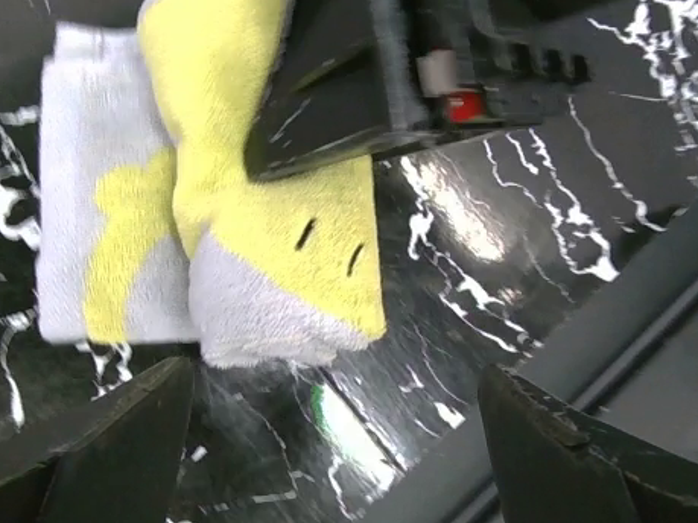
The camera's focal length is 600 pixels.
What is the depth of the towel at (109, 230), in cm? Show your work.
Actual size ≈ 12.8 cm
Opposite edges: (93, 28), (119, 340)
Apparent size = √((119 - 93)² + (340 - 28)²) = 313 px
Depth = focal length × actual size / apparent size = 600 × 12.8 / 313 = 24.5 cm
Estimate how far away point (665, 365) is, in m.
0.29
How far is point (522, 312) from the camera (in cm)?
27.4
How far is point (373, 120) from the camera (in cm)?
15.3
